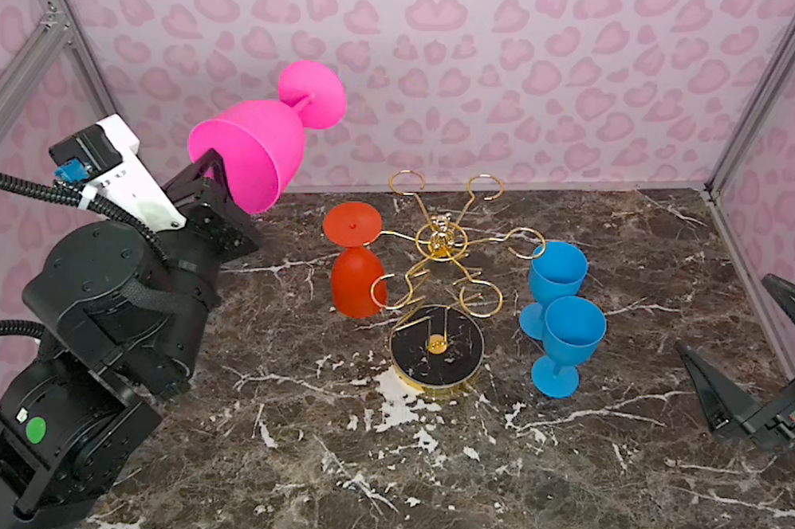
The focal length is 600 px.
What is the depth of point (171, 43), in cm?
101.9
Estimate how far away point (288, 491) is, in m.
0.85
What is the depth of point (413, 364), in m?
0.95
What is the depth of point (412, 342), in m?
0.98
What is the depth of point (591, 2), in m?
0.97
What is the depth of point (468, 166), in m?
1.23
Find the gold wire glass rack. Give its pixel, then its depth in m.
(438, 337), 0.976 m
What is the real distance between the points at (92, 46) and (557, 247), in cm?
83.8
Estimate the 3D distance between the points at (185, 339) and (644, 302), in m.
0.87
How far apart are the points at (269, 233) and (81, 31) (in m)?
0.46
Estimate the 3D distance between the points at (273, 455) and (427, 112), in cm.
65.5
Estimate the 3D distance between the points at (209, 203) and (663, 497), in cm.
76.1
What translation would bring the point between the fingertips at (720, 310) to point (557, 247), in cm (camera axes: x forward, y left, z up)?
40.1, 3.3, 4.8
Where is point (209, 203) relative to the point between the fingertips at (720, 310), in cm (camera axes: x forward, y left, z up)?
-7.4, 40.8, 8.6
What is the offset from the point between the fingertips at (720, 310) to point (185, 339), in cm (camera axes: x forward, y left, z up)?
-10.0, 41.6, -0.8
